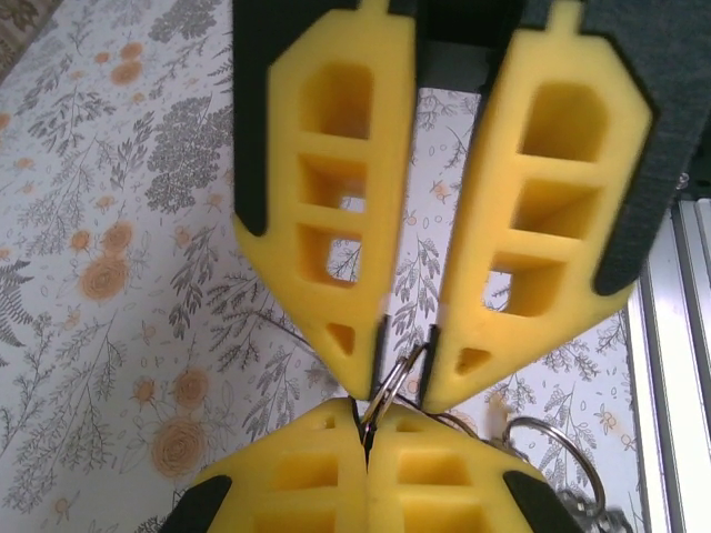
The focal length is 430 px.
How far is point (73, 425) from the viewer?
0.33 metres

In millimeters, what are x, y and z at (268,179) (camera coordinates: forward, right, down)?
(68, -14, -14)

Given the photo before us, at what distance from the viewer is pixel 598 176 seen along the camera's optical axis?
0.06 meters

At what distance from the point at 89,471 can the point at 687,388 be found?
42.3 centimetres

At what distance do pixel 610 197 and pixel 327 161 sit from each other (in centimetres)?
4.2

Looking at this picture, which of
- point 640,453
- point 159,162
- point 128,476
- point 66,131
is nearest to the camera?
point 640,453

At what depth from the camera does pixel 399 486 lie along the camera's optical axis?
0.06 m

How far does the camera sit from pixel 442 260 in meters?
0.35

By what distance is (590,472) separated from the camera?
0.876ft

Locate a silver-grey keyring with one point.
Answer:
[389, 390]

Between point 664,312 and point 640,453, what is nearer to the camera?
point 640,453

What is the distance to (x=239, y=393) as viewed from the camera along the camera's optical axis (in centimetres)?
32.4

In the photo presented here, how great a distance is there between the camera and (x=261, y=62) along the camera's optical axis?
63 millimetres

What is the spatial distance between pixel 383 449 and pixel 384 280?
0.03 metres

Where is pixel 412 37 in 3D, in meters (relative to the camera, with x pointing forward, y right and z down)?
(0.060, 0.007, -0.032)

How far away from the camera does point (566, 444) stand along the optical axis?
27.4cm

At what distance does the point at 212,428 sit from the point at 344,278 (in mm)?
151

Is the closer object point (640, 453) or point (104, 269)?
point (640, 453)
